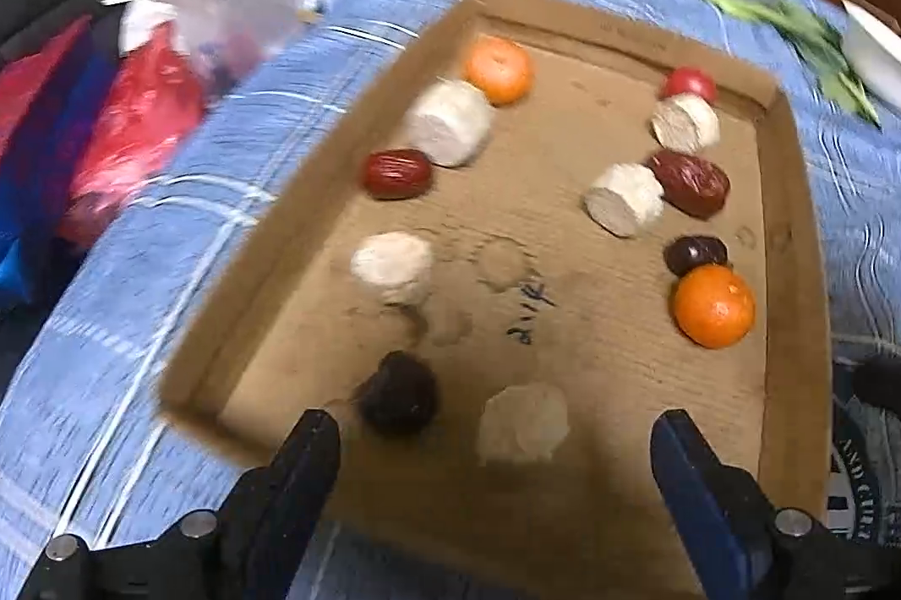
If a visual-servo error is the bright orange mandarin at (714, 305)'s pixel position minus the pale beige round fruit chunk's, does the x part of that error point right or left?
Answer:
right
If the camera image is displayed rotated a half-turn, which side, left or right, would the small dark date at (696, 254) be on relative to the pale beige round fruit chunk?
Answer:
left
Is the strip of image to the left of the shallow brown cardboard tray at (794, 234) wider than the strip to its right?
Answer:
yes
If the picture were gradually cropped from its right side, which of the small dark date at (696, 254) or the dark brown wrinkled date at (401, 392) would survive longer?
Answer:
the dark brown wrinkled date
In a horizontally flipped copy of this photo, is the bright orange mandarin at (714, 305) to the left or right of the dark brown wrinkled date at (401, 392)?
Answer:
left
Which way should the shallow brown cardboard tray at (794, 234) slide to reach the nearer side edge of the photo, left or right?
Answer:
right
